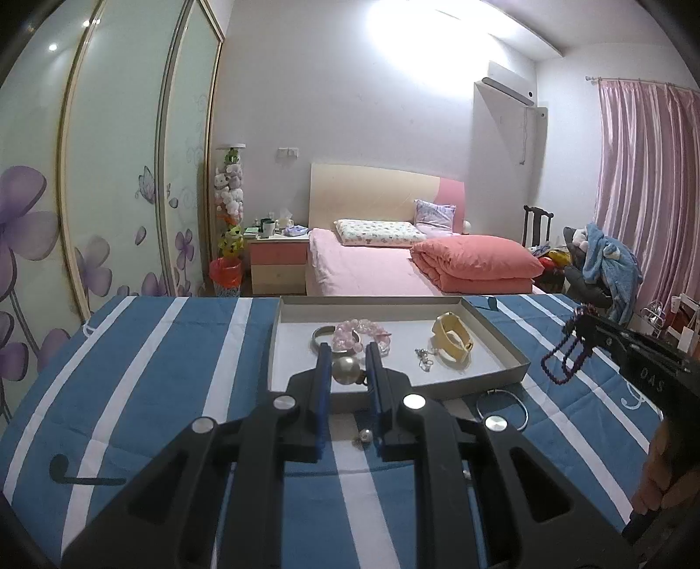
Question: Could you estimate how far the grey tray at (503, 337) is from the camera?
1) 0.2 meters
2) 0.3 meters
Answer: 2

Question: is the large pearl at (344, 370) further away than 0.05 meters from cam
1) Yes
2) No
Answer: 1

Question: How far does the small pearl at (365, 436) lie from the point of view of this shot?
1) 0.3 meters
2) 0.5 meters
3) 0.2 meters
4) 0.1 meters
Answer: 3

